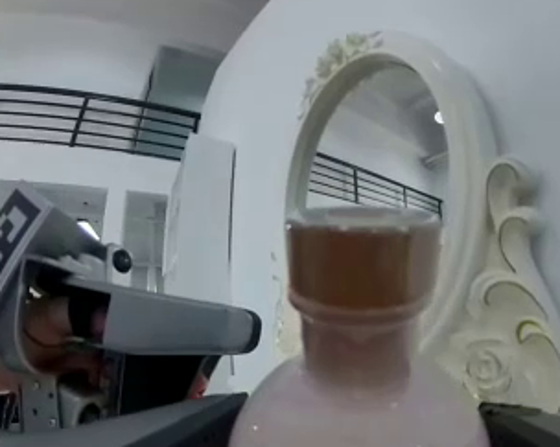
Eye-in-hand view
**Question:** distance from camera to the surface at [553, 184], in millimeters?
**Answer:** 213 mm.

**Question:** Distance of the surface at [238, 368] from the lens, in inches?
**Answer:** 46 in, roughly.

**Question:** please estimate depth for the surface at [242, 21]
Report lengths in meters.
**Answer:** The depth is 4.80 m.

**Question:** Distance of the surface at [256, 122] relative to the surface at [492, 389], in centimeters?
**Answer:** I get 128 cm.

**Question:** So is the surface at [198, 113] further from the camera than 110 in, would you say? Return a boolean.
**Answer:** true

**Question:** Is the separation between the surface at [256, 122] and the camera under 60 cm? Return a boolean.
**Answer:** false

